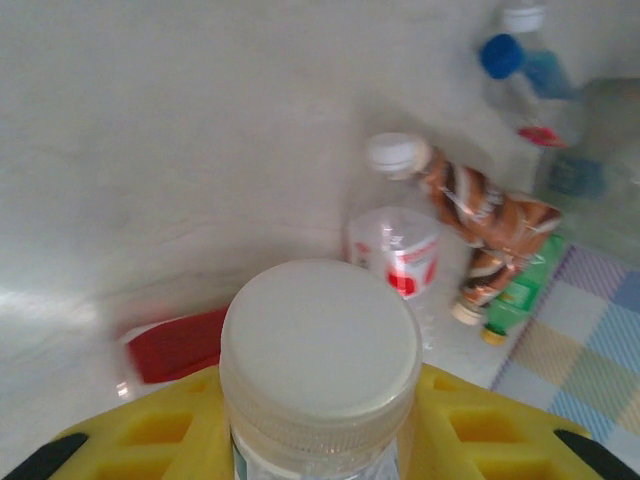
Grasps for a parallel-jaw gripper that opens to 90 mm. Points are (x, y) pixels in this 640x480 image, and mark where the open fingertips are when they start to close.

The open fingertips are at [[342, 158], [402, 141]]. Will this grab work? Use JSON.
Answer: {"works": true}

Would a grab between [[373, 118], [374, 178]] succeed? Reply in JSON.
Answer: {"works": true}

